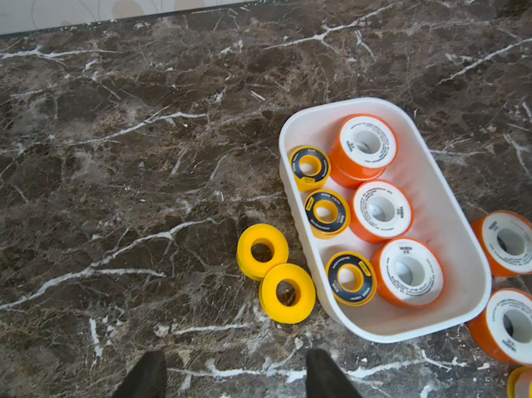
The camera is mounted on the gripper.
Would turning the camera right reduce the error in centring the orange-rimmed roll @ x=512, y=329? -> yes
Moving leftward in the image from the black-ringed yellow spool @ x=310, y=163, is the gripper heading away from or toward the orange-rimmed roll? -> away from
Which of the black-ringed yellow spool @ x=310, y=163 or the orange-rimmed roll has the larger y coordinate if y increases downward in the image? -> the orange-rimmed roll
